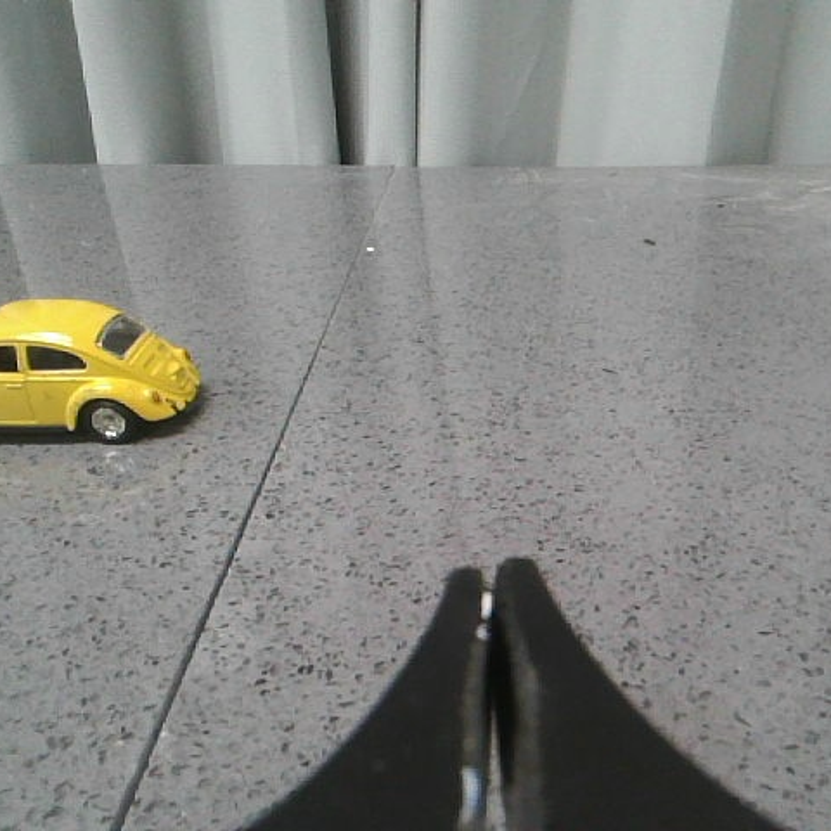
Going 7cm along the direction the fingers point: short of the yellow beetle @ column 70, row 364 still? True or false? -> True.
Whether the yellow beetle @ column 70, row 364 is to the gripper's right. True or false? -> False.
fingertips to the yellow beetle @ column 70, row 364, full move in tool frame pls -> Left 14.6cm; down 2.2cm; forward 17.8cm.
